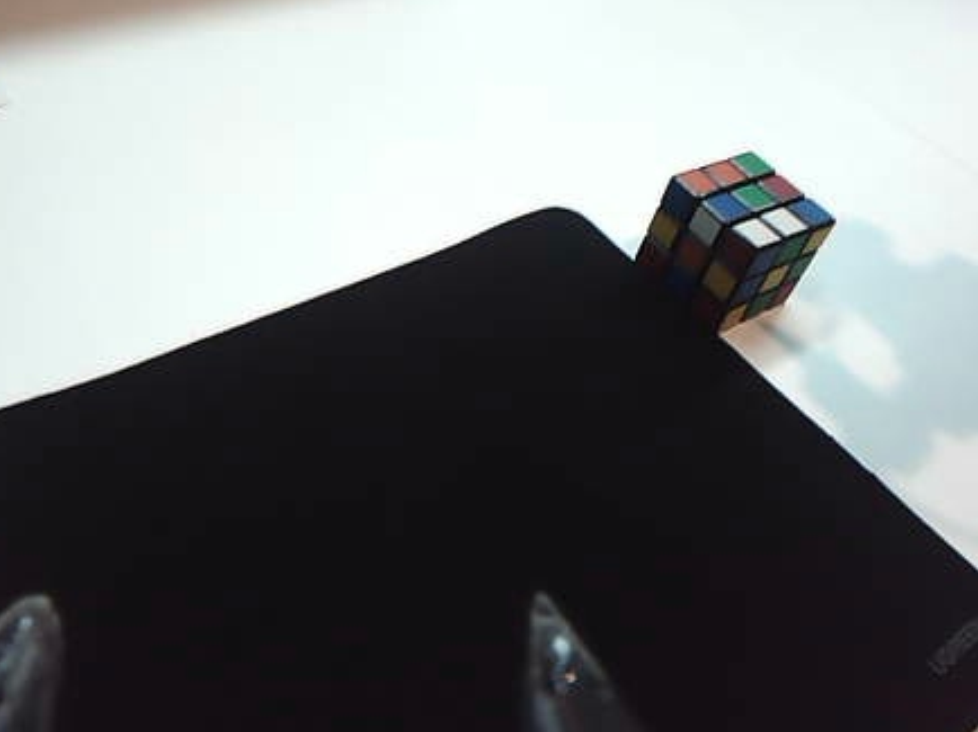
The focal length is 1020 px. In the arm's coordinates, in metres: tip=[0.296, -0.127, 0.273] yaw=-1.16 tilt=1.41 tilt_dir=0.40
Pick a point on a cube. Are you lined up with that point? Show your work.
Cube: pixel (735, 237)
Going straight down, the gripper lands: below the image
Gap right in the image ≈ 0.186 m
Gap up in the image ≈ 0.317 m
Image right, in the arm's axes = (cos(yaw), sin(yaw)) = (cos(-1.16), sin(-1.16)) = (0.399, -0.917)
Image up, in the arm's axes = (-sin(yaw), cos(yaw)) = (0.917, 0.399)
Move = gap right × image right + gap up × image up = 0.186 × (0.399, -0.917) + 0.317 × (0.917, 0.399) = (0.365, -0.044) m
Target = tip + move = (0.296, -0.127) + (0.365, -0.044) = (0.661, -0.171) m
Distance to move = √(0.365² + (-0.044)²) = 0.368 m
Lined up (within 0.02 m)? 0.368 ≥ 0.02, so no
